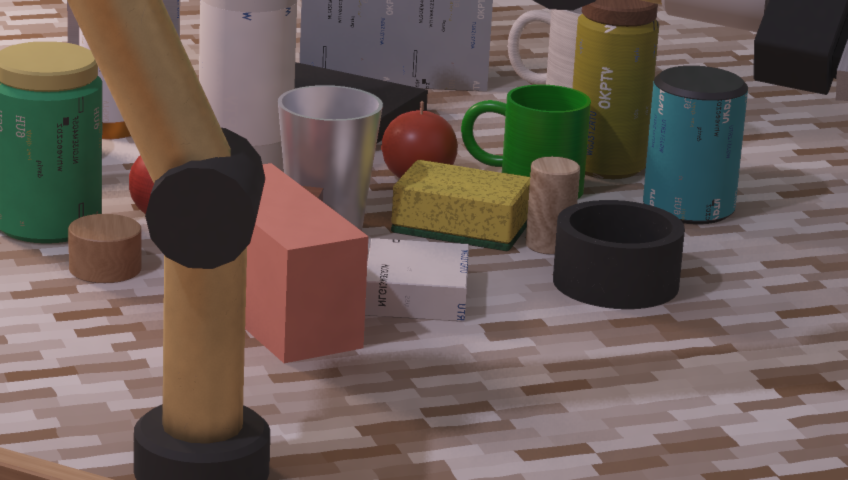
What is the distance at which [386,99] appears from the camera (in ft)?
6.958

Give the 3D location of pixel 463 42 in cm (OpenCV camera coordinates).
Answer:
(3.5, -17.6, 220.1)

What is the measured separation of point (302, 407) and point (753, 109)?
0.740 m

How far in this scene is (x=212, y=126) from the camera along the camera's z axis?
4.678 ft

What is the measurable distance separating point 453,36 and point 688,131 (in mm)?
348

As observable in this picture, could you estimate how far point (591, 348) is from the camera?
5.655 ft

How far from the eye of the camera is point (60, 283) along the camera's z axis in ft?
5.840

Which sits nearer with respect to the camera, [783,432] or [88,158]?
[783,432]

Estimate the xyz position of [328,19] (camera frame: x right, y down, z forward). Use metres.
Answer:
(-0.085, -0.196, 2.191)

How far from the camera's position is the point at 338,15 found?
2.190m

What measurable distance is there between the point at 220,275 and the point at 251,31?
0.498 metres

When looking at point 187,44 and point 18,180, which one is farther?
point 187,44

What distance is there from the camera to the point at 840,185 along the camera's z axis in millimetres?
2045

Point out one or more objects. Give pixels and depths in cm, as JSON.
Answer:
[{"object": "sponge", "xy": [461, 205], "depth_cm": 187.4}, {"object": "box", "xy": [417, 280], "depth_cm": 175.0}]

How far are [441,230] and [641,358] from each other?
23.9 centimetres

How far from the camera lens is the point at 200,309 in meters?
1.452

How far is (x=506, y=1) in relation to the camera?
247.9 cm

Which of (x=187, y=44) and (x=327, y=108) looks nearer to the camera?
(x=327, y=108)
